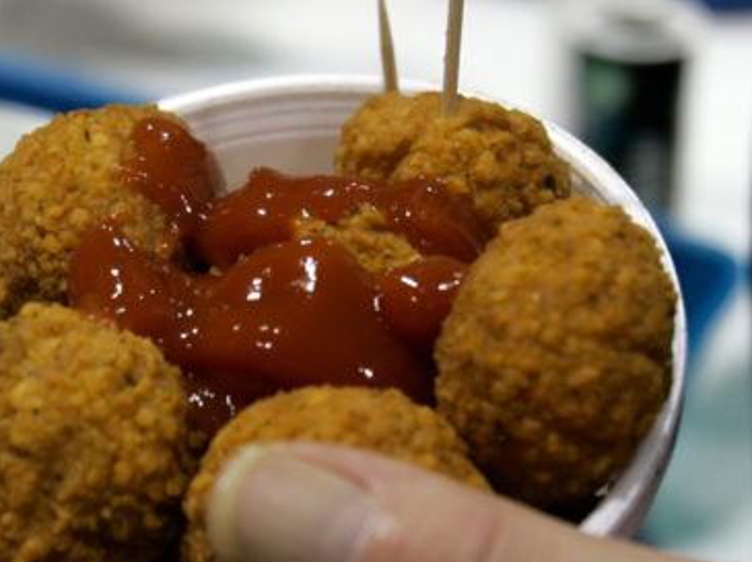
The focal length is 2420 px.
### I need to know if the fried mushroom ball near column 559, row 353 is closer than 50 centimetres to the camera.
Yes

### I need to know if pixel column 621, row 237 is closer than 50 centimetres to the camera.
Yes

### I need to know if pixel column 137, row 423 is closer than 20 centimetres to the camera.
No

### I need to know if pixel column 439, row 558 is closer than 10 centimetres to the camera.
No

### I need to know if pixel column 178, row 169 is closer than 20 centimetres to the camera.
No

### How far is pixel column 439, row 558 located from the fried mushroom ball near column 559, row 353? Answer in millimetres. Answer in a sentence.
The straight-line distance between pixel column 439, row 558 and the fried mushroom ball near column 559, row 353 is 40 millimetres.

